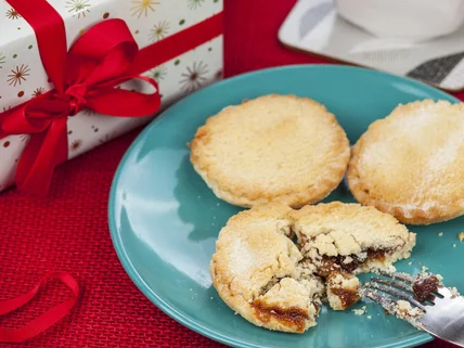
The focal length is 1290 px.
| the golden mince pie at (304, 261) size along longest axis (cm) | 9.3 |
